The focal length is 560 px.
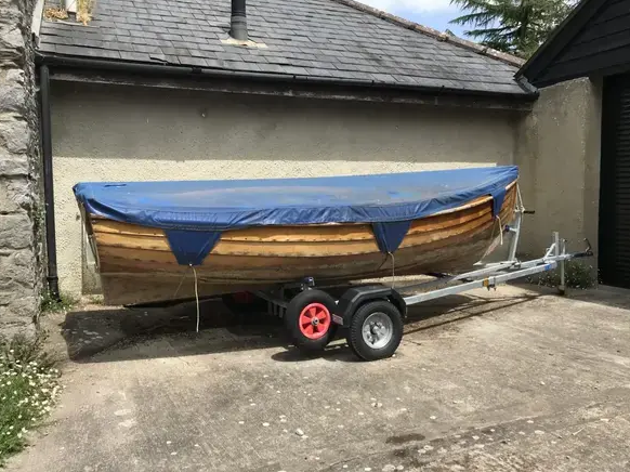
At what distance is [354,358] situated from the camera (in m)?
5.23

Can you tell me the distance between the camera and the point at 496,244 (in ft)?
22.6

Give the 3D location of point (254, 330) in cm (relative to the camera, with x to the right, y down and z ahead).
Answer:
(-68, 107, 633)

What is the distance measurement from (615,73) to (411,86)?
2932 millimetres

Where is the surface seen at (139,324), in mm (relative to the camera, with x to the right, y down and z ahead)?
(-2062, 1033, 6540)

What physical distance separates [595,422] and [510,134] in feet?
23.9

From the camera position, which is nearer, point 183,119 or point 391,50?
point 183,119

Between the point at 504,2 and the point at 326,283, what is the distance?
2444cm

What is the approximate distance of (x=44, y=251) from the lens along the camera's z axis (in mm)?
6936

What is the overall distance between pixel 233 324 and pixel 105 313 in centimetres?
164

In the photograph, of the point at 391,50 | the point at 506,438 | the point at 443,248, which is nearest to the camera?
the point at 506,438

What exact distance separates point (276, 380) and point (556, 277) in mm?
5661

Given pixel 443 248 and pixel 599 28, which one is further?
pixel 599 28

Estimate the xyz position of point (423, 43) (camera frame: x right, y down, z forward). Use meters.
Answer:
(2.12, -3.75, 10.88)

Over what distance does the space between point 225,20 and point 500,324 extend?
267 inches

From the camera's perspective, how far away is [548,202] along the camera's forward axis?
952 centimetres

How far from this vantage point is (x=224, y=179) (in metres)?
8.14

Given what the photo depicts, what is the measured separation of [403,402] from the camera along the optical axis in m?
4.22

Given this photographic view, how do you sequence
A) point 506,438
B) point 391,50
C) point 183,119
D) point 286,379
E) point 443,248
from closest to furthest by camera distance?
point 506,438 → point 286,379 → point 443,248 → point 183,119 → point 391,50

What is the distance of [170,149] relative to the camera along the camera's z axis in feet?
25.6

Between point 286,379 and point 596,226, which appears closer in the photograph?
point 286,379

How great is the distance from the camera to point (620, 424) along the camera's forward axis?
12.4ft

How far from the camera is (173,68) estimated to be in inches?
287
